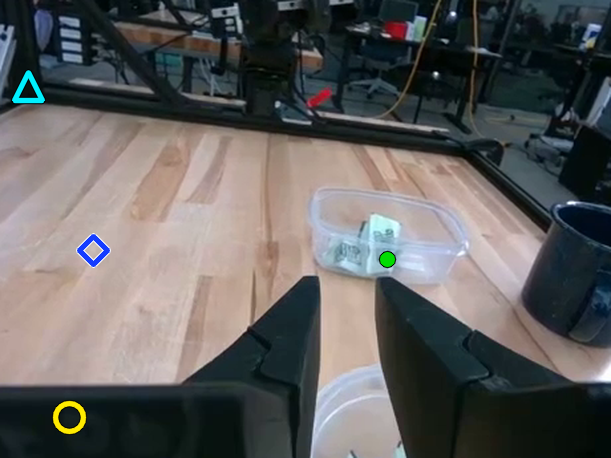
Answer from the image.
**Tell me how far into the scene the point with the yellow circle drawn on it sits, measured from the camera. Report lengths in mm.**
35

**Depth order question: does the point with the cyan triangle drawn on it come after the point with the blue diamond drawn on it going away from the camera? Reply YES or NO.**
YES

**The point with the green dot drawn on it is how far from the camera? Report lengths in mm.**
377

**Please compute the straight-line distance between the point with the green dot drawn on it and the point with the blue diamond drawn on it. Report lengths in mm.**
249

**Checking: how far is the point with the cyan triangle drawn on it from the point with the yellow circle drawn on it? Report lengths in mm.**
788

